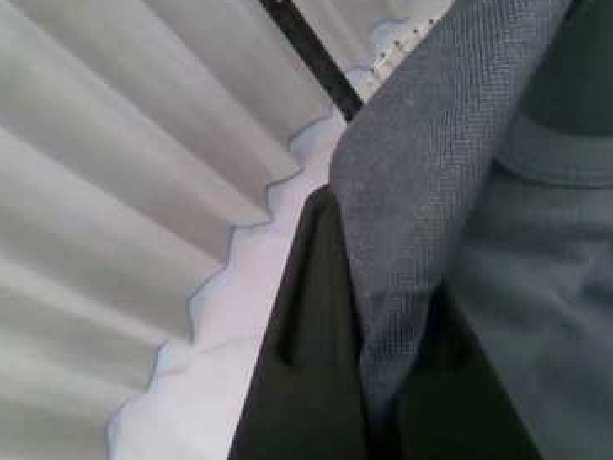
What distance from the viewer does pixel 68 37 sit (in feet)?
3.621

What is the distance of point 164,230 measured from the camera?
1.424 m

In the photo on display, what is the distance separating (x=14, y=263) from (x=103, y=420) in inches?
22.83

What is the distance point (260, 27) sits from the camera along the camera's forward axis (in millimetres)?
1410

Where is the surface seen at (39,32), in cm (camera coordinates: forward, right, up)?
(105.7, -52.6, 38.9)

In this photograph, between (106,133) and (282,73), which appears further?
(282,73)

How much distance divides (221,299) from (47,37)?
0.813 metres

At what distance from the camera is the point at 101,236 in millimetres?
1340

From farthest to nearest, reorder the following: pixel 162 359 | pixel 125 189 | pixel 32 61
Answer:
pixel 162 359 → pixel 125 189 → pixel 32 61

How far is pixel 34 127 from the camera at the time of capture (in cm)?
112.0

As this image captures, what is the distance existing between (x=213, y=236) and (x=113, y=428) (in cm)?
60.2

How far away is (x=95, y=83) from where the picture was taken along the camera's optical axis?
1159 mm

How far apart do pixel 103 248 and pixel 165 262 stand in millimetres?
187

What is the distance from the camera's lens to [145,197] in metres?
1.368

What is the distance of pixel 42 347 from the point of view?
4.261 ft

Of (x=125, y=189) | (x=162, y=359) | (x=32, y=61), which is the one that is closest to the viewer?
(x=32, y=61)

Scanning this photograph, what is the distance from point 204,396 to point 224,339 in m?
0.156

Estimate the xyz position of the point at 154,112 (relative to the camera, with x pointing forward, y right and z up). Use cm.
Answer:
(127.8, -35.8, 27.7)

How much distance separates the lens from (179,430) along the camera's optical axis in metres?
1.431

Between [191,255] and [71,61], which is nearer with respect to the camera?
[71,61]

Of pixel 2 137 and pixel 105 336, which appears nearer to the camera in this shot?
pixel 2 137

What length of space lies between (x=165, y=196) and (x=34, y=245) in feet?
1.129

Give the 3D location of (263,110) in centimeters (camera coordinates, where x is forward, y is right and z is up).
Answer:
(154.2, -12.1, 33.8)
